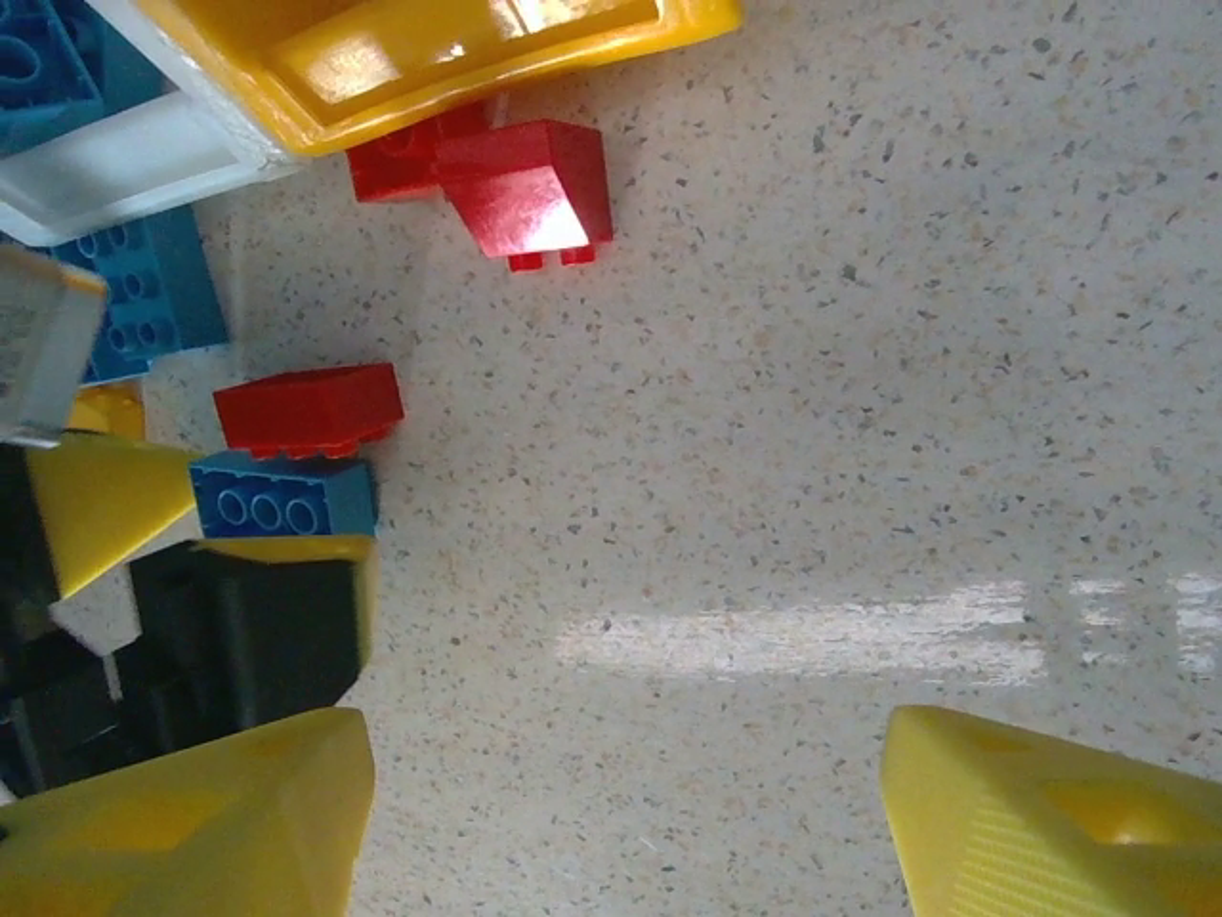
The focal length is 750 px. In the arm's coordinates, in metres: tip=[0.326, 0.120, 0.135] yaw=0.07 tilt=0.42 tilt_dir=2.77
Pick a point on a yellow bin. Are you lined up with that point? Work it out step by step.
Yellow bin: at (573, 48)
Where the gripper would land: (793, 472)
Gap right in the image ≈ -0.046 m
Gap up in the image ≈ 0.101 m
Image right, in the arm's axes = (cos(yaw), sin(yaw)) = (cos(0.07), sin(0.07)) = (0.998, 0.070)
Image up, in the arm's axes = (-sin(yaw), cos(yaw)) = (-0.070, 0.998)
Move = gap right * image right + gap up * image up = -0.046 * (0.998, 0.070) + 0.101 * (-0.070, 0.998) = (-0.053, 0.098) m
New position = tip + move = (0.326, 0.120) + (-0.053, 0.098) = (0.273, 0.218) m
Length of the move = sqrt((-0.053)^2 + 0.098^2) = 0.111 m
Lined up (within 0.02 m)? 0.111 >= 0.02, so no
